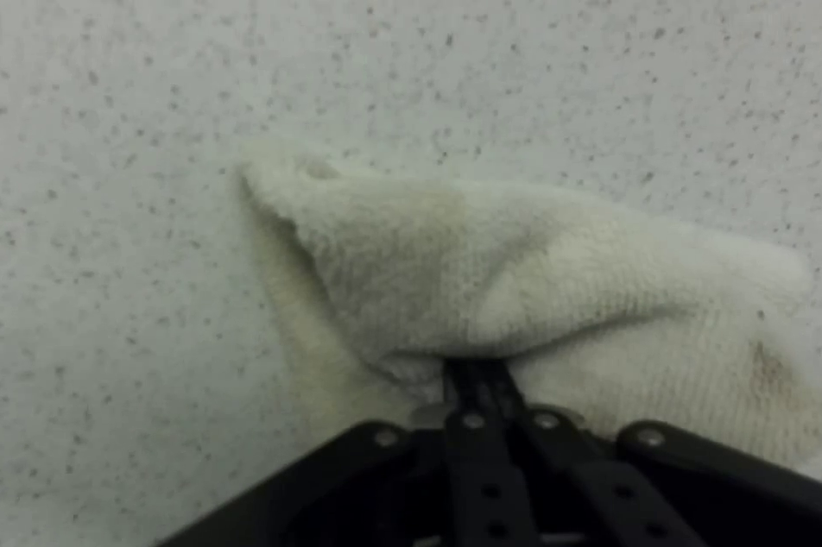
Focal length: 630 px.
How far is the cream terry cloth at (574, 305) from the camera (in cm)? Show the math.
Real size ≈ 12.9 cm
Edges: (267, 290), (789, 317)
Apparent size = √((789 - 267)² + (317 - 290)²) = 523 px
Distance from the camera = focal length · real size / apparent size = 630 · 12.9 / 523 = 15.5 cm
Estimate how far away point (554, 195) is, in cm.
15.1
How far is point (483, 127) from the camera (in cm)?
15.6
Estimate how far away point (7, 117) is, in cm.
14.2
